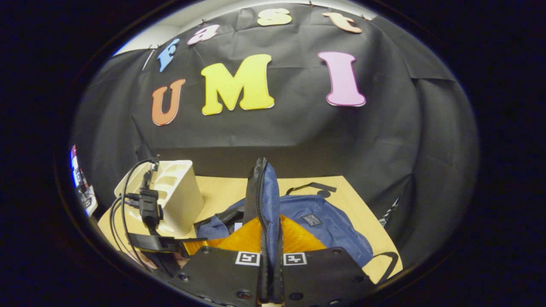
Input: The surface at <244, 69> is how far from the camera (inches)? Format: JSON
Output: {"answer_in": 20.0}
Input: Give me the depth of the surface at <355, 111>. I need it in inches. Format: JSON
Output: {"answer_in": 19.3}
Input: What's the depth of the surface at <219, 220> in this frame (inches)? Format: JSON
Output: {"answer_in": 13.3}
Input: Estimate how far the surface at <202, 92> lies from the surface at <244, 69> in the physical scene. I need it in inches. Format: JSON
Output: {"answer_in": 9.9}
